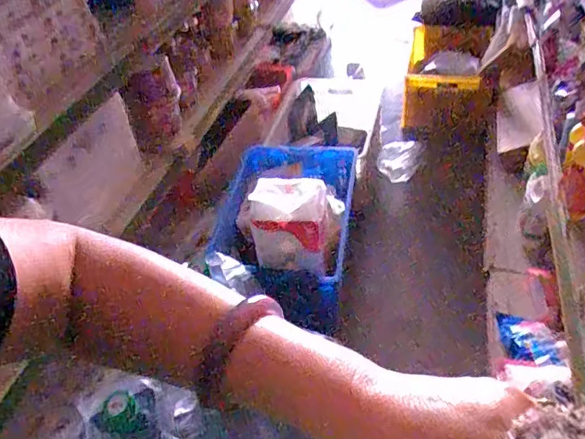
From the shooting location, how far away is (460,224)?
1.832 m

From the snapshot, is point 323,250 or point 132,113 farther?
point 323,250

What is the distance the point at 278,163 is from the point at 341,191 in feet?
0.908

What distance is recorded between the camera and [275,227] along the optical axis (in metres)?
1.325

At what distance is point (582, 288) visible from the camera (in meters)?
1.086

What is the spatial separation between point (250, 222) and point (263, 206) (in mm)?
60

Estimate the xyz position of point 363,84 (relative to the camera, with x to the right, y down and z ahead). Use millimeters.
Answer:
(363, -694, 2548)

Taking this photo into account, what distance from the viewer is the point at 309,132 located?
2.509 metres

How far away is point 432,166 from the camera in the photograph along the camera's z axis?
7.006 feet

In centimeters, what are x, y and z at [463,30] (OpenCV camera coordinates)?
(86.0, -94.8, 248.7)

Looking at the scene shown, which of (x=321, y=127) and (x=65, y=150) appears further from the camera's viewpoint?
(x=321, y=127)

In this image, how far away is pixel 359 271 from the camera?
1.652 metres

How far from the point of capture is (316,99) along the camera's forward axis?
244.2 cm

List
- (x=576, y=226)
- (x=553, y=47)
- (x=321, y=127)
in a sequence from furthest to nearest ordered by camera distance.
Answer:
(x=321, y=127), (x=553, y=47), (x=576, y=226)

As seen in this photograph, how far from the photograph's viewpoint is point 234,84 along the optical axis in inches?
78.08

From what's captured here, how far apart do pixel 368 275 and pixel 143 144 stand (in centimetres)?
83.8

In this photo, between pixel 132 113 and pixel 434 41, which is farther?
pixel 434 41

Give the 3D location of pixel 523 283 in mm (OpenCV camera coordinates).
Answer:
(681, 188, 1459)

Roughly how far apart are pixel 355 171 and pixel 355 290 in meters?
0.462

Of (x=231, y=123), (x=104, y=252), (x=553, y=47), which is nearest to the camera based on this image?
(x=104, y=252)

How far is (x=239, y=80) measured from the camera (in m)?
1.988

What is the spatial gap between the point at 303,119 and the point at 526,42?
3.424ft

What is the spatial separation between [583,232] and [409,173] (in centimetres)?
108.8
